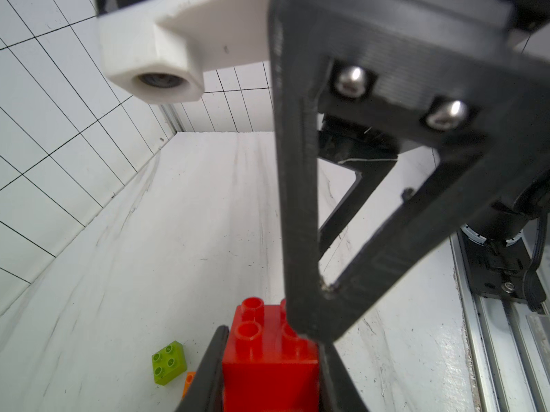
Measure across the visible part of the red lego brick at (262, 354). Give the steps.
Physical span ≈ 2.9 cm
Edges: (223, 354), (317, 354)
Span in the image = 317 - 223 = 94 px
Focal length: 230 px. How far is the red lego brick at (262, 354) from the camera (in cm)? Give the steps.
Depth = focal length * physical span / span in the image = 230 * 2.9 / 94 = 7.1 cm
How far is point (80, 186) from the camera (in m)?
0.529
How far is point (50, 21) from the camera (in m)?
0.460
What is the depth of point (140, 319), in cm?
33.5
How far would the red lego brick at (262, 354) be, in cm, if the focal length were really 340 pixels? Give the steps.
Depth = focal length * physical span / span in the image = 340 * 2.9 / 94 = 10.5 cm
